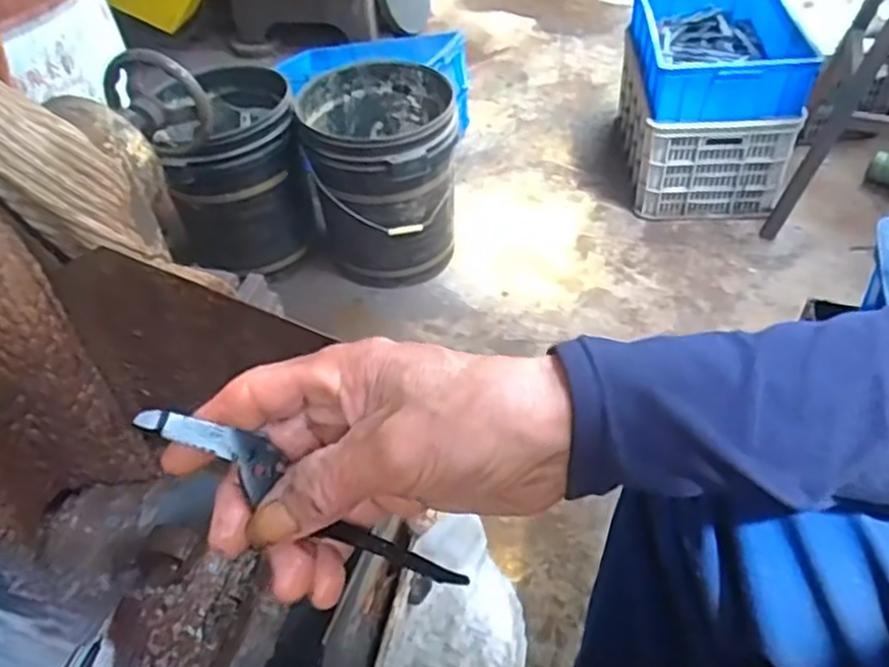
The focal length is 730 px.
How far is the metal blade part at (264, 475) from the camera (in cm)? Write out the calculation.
Endpoints: (133, 419), (467, 584)
True span: about 15.0 cm
Apparent span = sqrt((467 - 133)^2 + (584 - 419)^2) = 373 px
Distance = focal length * true span / apparent span = 730 * 15.0 / 373 = 29.4 cm
